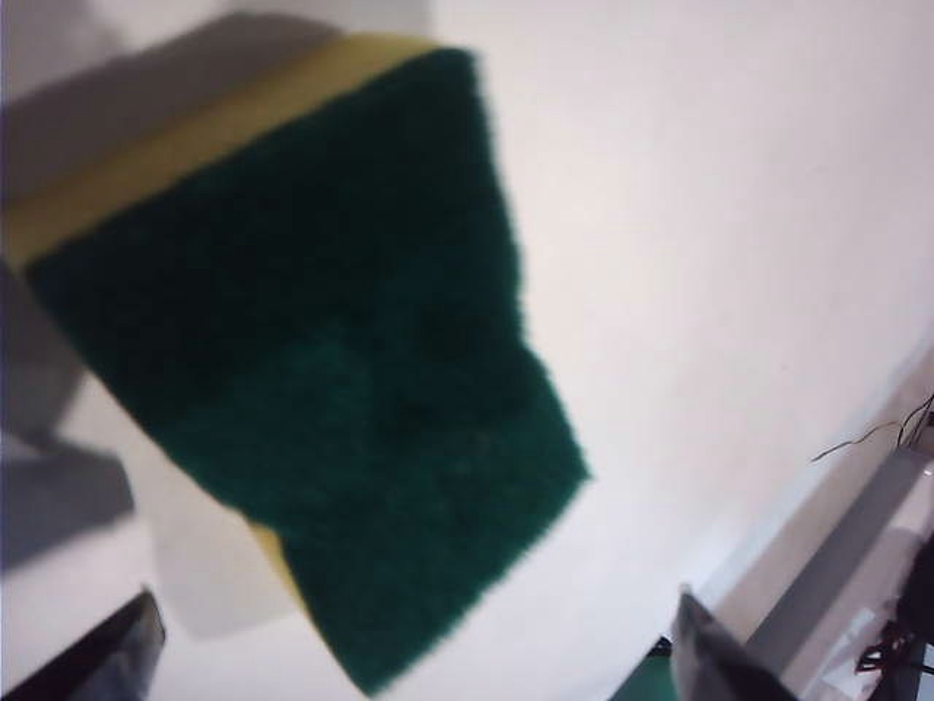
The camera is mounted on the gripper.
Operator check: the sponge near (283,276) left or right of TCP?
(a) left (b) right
(a) left
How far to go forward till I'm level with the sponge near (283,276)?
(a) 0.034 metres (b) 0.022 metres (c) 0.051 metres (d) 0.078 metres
(b) 0.022 metres
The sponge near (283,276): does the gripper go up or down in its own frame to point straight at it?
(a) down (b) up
(b) up
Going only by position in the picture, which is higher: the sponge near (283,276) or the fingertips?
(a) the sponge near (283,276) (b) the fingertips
(a) the sponge near (283,276)
